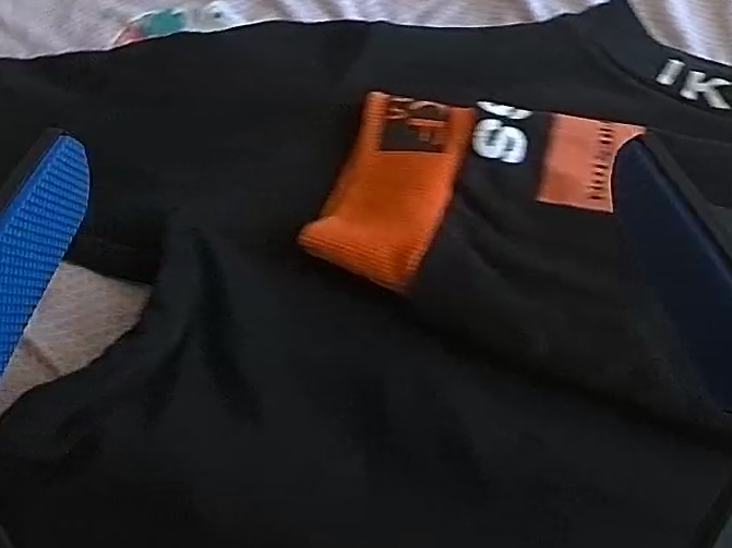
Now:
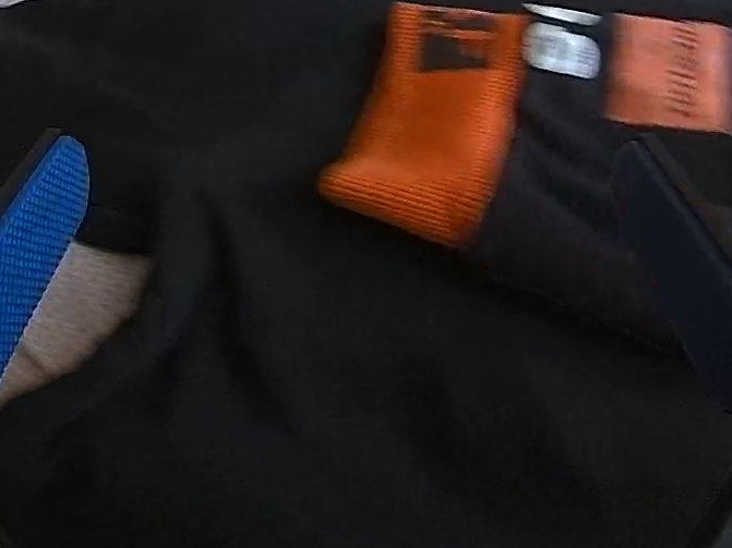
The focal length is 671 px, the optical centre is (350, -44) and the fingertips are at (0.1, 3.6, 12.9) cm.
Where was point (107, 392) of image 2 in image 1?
[111, 388]
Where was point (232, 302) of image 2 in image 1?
[221, 327]
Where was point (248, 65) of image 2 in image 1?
[240, 134]
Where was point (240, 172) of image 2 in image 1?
[231, 223]
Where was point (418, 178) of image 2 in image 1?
[376, 236]
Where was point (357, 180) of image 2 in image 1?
[328, 235]
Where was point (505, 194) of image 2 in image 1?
[446, 255]
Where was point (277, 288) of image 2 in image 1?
[257, 316]
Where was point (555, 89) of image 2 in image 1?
[491, 172]
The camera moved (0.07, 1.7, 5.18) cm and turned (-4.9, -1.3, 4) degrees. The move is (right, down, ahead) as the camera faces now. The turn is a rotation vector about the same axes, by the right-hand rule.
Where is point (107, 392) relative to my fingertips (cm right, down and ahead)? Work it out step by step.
Match in image 1: (111, 388)
Lens distortion: too large to triangulate
Depth by eye ≈ 15.6 cm
Right of the camera ≈ -7.1 cm
Down from the camera ≈ 12.8 cm
From the fingertips = (right, down, depth) - fingertips = (-7.1, 12.8, 15.6) - (0.1, 3.6, 12.9) = (-7.2, 9.2, 2.7) cm
Would the fingertips close on that exact spot? no
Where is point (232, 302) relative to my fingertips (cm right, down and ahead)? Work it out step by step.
Match in image 1: (221, 327)
Lens distortion: too large to triangulate
Depth by eye ≈ 18.3 cm
Right of the camera ≈ -3.6 cm
Down from the camera ≈ 10.6 cm
From the fingertips = (right, down, depth) - fingertips = (-3.6, 10.6, 18.3) - (0.1, 3.6, 12.9) = (-3.7, 7.0, 5.4) cm
Would the fingertips close on that exact spot? no
